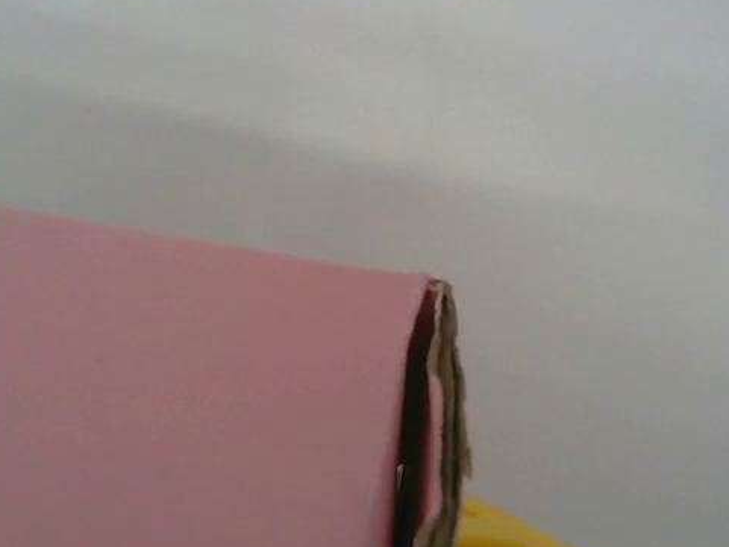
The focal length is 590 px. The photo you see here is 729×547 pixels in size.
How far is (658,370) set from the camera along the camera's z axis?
0.204m

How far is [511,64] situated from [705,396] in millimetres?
155

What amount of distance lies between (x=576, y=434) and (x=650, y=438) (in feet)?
0.084

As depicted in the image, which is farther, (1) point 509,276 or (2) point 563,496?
(1) point 509,276

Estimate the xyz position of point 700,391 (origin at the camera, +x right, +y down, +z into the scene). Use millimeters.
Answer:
(117, 41, 202)

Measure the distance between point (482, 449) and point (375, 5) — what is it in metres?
0.197

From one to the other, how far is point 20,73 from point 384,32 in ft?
0.498

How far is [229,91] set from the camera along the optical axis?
0.246 m

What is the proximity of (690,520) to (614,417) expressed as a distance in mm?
39

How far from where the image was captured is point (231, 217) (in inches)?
8.74

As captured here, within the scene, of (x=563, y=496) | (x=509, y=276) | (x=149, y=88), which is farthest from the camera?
(x=149, y=88)

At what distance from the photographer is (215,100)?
0.244m

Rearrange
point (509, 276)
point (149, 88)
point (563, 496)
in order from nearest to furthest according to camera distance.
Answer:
point (563, 496) < point (509, 276) < point (149, 88)

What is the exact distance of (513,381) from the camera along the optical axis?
0.201 metres

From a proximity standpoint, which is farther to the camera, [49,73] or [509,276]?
[49,73]

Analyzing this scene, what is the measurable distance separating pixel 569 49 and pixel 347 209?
5.06 inches

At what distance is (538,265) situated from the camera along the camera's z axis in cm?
21.9

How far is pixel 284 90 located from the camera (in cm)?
24.7

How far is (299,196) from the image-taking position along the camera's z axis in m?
0.227

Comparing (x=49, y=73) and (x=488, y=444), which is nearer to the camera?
(x=488, y=444)

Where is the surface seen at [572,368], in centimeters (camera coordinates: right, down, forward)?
(7.2, 3.3, 20.3)

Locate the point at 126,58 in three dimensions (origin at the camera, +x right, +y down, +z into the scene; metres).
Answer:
(-0.099, -0.090, 0.251)

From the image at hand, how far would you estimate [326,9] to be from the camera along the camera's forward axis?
266 millimetres
